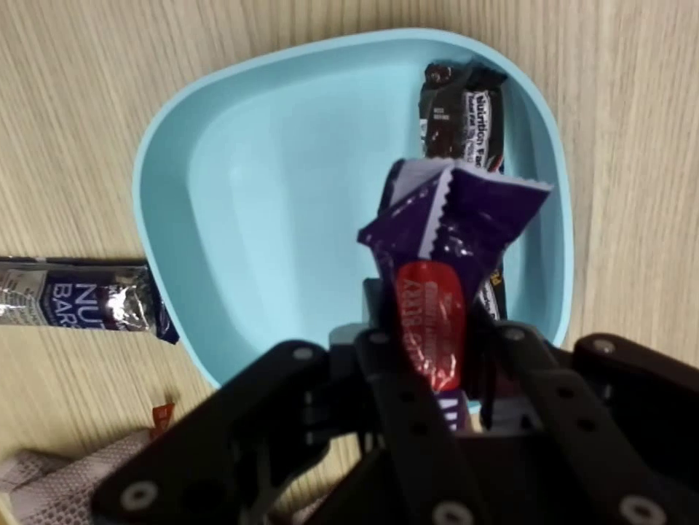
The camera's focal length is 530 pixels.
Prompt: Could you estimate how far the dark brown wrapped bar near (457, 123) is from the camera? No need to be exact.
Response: roughly 8in

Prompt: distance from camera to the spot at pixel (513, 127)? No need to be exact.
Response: roughly 9in

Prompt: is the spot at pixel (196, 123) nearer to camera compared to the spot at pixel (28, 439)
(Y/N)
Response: Y

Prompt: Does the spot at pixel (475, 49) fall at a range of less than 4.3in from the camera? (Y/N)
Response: N

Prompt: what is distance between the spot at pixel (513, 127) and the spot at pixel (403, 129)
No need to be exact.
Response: roughly 2in

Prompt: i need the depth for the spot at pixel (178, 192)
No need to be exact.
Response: roughly 10in

